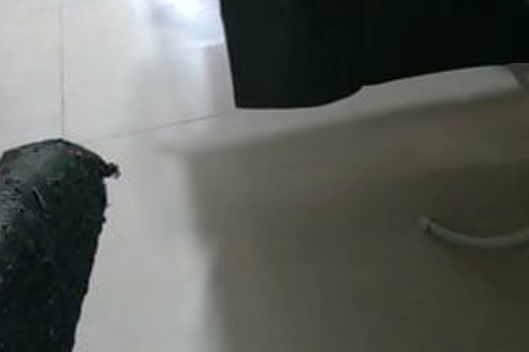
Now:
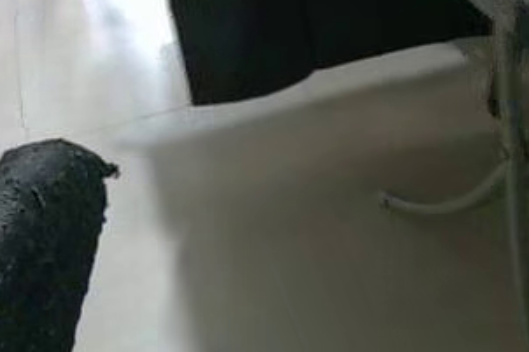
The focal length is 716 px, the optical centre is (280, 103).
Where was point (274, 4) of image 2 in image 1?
[330, 20]
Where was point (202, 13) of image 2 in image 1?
[256, 24]
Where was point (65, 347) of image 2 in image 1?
on the gripper
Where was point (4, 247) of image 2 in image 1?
on the gripper
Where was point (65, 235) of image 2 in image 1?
on the gripper
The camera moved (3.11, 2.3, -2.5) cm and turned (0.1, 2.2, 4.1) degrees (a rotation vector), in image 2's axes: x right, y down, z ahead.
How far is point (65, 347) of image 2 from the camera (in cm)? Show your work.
Same point in image 1: it moves with the camera, so can't triangulate
Depth by eye: about 8.3 cm
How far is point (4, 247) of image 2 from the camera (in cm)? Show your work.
Same point in image 1: it moves with the camera, so can't triangulate
Depth by eye: about 7.0 cm
